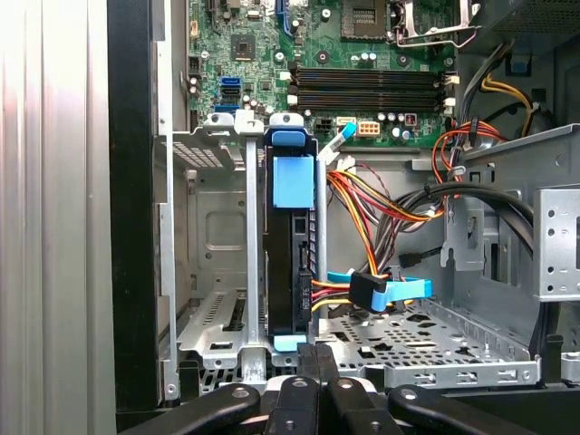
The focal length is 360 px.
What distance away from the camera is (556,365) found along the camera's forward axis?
18.9 centimetres

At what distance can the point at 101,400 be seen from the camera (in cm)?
33.8

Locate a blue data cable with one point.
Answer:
(386,292)

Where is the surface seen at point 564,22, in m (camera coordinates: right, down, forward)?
(0.229, -0.167, 0.297)

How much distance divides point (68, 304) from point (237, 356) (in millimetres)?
233

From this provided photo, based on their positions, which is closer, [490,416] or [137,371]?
[490,416]

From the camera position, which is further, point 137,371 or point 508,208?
point 508,208

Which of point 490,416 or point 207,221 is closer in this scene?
point 490,416

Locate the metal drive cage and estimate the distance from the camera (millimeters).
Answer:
[212, 271], 339 millimeters

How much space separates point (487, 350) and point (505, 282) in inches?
5.37

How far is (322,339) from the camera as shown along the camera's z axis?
234 mm

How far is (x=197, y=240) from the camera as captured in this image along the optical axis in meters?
0.34

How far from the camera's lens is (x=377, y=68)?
0.33 meters

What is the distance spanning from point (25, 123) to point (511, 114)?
18.28 inches

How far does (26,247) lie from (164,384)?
0.25 meters

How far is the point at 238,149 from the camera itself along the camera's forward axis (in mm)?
244

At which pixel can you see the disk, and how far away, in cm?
(290, 264), 19.2 cm

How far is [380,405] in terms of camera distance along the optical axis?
0.10 m

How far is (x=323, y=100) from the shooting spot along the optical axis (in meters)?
0.33

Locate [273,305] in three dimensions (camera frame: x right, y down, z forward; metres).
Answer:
(-0.009, 0.045, 0.192)
